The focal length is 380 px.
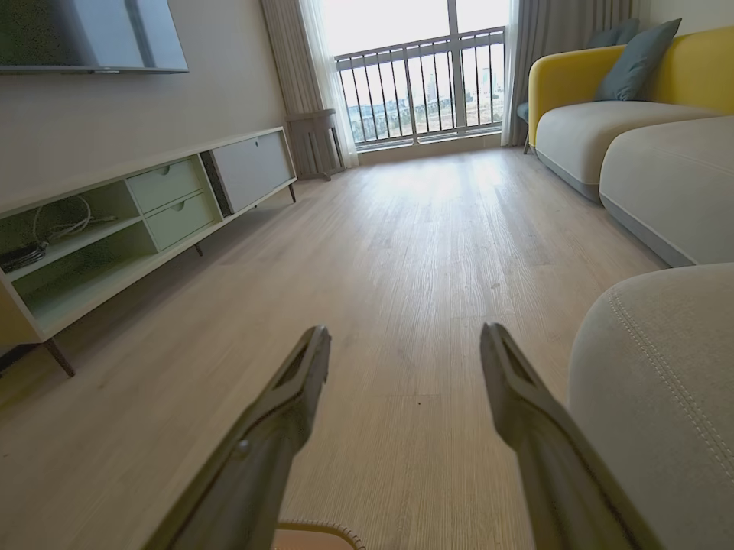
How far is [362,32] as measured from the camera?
361.2 cm

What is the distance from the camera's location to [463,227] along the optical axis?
166.2 cm

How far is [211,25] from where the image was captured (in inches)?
100.56

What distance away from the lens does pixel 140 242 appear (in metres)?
1.508

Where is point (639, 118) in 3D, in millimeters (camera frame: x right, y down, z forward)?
(1109, -643, 1432)

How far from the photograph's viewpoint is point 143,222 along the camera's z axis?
4.817 ft

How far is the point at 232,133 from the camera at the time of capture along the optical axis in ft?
8.666

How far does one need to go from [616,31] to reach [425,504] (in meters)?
3.494

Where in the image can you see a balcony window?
[417, 85]

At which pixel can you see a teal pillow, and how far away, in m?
(635, 56), 1.946 m

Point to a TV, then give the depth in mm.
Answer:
(57, 34), 1467 mm

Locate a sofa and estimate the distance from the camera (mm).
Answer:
(716, 60), 1390 mm

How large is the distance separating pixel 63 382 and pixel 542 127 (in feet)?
8.544

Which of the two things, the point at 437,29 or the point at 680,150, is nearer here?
the point at 680,150

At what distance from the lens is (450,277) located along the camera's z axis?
1264 millimetres

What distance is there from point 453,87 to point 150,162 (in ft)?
9.894

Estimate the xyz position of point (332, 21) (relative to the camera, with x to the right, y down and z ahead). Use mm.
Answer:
(-324, -2433, 3621)

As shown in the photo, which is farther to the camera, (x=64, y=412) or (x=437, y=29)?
(x=437, y=29)

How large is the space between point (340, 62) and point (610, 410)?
4023 millimetres

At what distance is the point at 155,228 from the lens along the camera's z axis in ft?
4.964

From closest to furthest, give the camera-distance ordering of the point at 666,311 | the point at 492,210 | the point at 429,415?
1. the point at 666,311
2. the point at 429,415
3. the point at 492,210
